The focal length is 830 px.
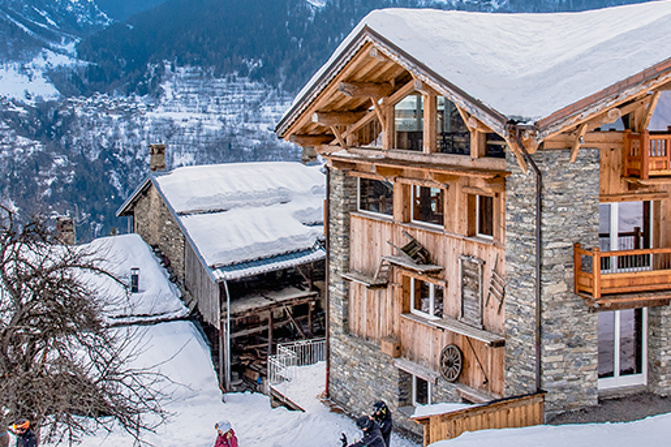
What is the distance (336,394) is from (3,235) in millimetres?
9871

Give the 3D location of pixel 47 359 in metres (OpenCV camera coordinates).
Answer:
(-6.86, 3.21, 20.68)

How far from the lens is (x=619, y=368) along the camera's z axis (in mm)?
17373

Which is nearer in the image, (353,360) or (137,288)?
(353,360)

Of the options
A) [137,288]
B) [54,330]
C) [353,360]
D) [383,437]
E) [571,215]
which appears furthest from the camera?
[137,288]

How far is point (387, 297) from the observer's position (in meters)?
21.4

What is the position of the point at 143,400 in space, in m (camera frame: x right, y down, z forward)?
(-4.34, 4.02, 19.61)

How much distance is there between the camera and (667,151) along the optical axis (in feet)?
51.3

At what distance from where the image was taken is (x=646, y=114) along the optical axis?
624 inches

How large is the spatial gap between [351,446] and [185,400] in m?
16.7

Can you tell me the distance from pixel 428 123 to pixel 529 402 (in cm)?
653

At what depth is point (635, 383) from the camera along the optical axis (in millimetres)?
17341

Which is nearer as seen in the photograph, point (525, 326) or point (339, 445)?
point (525, 326)

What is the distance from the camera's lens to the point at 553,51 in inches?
684

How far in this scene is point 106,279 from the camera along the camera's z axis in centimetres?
3733

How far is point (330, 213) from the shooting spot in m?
24.1

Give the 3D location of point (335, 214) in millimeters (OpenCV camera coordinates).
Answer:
(16, -269, 23606)

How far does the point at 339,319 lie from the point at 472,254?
6373mm

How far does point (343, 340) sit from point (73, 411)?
7.56 m

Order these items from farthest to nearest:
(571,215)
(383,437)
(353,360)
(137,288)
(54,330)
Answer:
(137,288)
(353,360)
(54,330)
(571,215)
(383,437)

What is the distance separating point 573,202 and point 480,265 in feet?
9.38

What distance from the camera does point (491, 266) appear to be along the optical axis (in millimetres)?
17617
